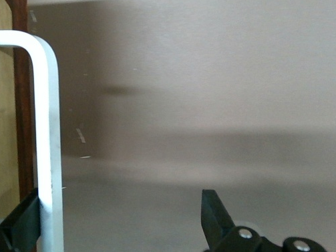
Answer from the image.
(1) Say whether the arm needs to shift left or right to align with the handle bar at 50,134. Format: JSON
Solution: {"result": "left"}
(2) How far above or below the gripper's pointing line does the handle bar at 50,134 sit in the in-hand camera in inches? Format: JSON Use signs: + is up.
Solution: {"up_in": 1.9}
